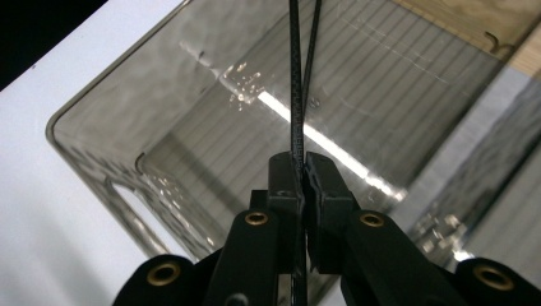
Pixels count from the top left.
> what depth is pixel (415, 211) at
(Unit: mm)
Close to 180 millimetres.
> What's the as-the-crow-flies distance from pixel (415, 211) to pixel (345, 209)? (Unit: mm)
It's about 133 millimetres.
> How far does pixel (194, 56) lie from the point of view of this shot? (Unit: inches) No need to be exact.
It's roughly 8 inches from the lens.
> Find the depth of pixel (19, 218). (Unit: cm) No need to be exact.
Approximately 22 centimetres.
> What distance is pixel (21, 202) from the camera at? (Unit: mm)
The depth is 225 millimetres.
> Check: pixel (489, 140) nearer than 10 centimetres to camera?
no
